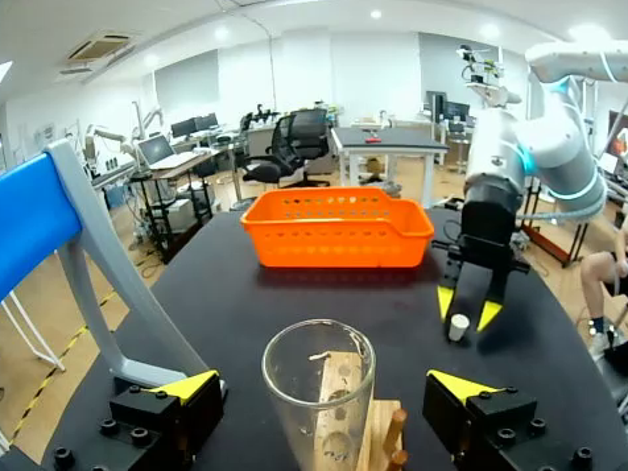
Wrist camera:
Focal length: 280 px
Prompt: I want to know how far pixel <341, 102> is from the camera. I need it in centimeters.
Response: Estimated at 463.9cm.

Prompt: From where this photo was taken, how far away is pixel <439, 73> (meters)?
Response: 4.181m from the camera.

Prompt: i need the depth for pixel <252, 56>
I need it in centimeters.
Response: Roughly 444.5cm from the viewpoint.

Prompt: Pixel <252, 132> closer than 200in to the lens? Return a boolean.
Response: true

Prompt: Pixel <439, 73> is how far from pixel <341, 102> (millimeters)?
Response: Close to 1970mm.

